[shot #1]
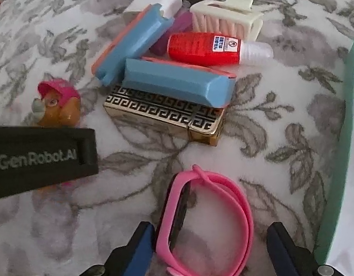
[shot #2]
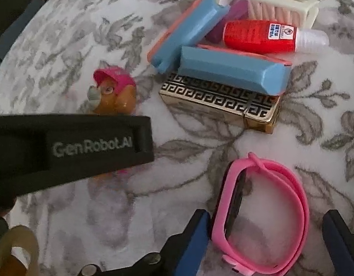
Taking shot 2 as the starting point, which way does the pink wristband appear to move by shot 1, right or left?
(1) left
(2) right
1
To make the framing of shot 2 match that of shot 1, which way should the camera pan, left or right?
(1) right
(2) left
1
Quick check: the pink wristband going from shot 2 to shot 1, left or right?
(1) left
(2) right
1
